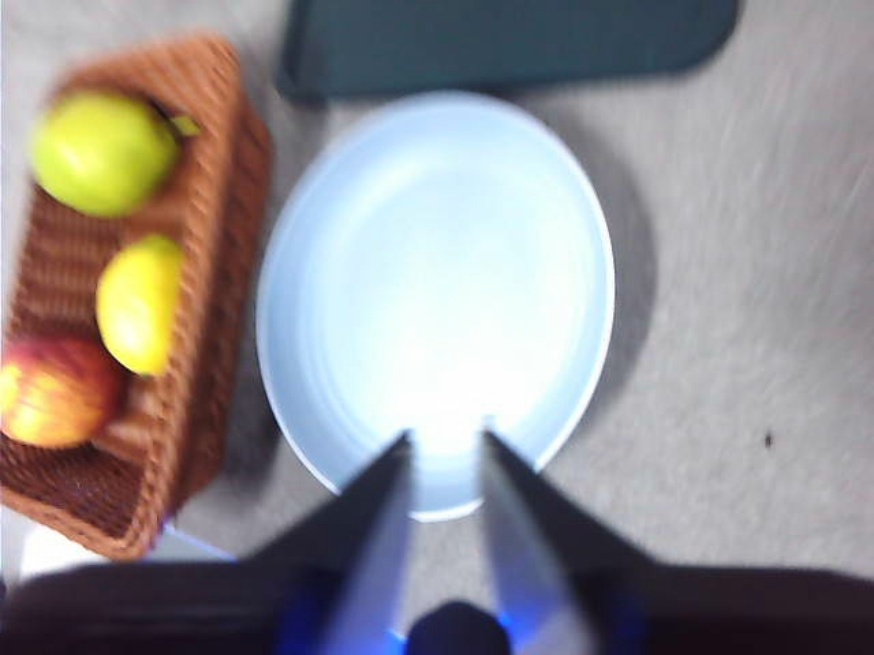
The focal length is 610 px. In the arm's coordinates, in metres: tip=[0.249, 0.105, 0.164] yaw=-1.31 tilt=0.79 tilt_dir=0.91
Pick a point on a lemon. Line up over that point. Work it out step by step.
Lemon: at (135, 303)
Going straight down, the gripper lands at: (643, 473)
Error right in the image: about -0.258 m
Error up in the image: about 0.088 m
Image right, in the arm's axes = (cos(yaw), sin(yaw)) = (cos(-1.31), sin(-1.31)) = (0.258, -0.966)
Image up, in the arm's axes = (-sin(yaw), cos(yaw)) = (0.966, 0.258)
Move = error right * image right + error up * image up = -0.258 * (0.258, -0.966) + 0.088 * (0.966, 0.258) = (0.018, 0.272) m
Goal = tip + move = (0.249, 0.105) + (0.018, 0.272) = (0.267, 0.377) m
Distance to move = sqrt(0.018^2 + 0.272^2) = 0.273 m
Lined up to begin with (within 0.02 m)? 0.273 >= 0.02, so no
